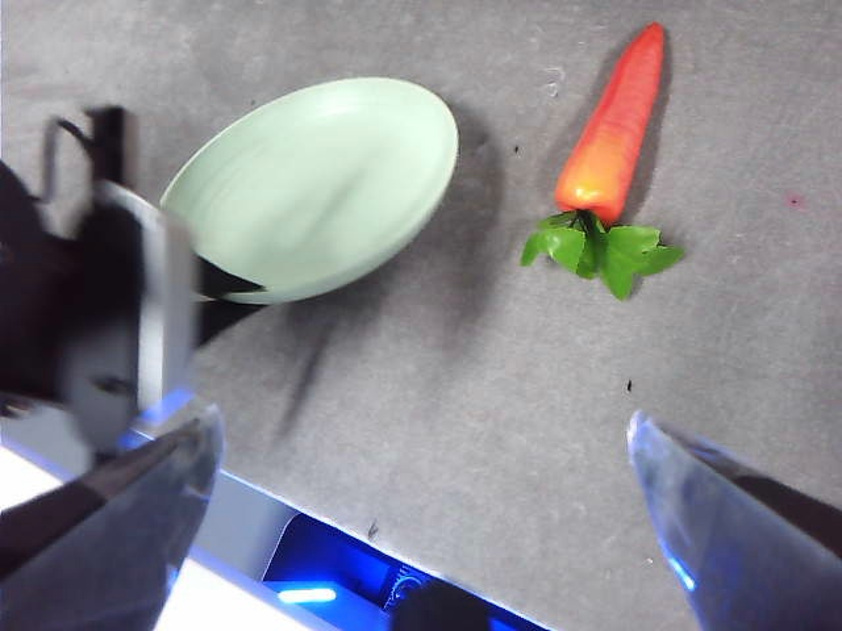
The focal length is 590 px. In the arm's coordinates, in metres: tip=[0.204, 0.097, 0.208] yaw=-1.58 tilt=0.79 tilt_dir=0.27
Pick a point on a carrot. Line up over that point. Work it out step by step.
Carrot: at (595, 180)
Going straight down, the gripper lands at: (529, 499)
Error right in the picture ≈ 0.049 m
Error up in the picture ≈ 0.159 m
Picture right, in the arm's axes = (cos(yaw), sin(yaw)) = (cos(-1.58), sin(-1.58)) = (-0.009, -1.000)
Picture up, in the arm's axes = (-sin(yaw), cos(yaw)) = (1.000, -0.009)
Move = error right · picture right + error up · picture up = 0.049 · (-0.009, -1.000) + 0.159 · (1.000, -0.009) = (0.159, -0.050) m
Goal = tip + move = (0.204, 0.097) + (0.159, -0.050) = (0.363, 0.047) m
Distance to move = √(0.159² + (-0.050)²) = 0.167 m
Already lined up (within 0.02 m)? 0.167 ≥ 0.02, so no
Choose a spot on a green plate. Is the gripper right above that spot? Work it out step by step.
Green plate: at (313, 189)
Going straight down, the gripper lands at: (529, 499)
Error right in the picture ≈ -0.130 m
Error up in the picture ≈ 0.196 m
Picture right, in the arm's axes = (cos(yaw), sin(yaw)) = (cos(-1.58), sin(-1.58)) = (-0.009, -1.000)
Picture up, in the arm's axes = (-sin(yaw), cos(yaw)) = (1.000, -0.009)
Move = error right · picture right + error up · picture up = -0.130 · (-0.009, -1.000) + 0.196 · (1.000, -0.009) = (0.197, 0.128) m
Goal = tip + move = (0.204, 0.097) + (0.197, 0.128) = (0.401, 0.225) m
Distance to move = √(0.197² + 0.128²) = 0.235 m
Lined up (within 0.02 m)? 0.235 ≥ 0.02, so no
